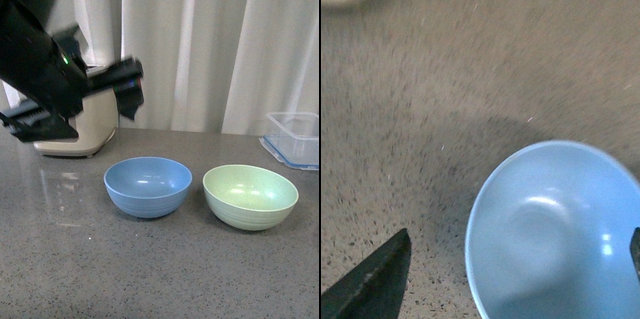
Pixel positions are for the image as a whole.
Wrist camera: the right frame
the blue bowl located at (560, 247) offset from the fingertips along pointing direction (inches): 4.3
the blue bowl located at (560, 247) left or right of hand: right
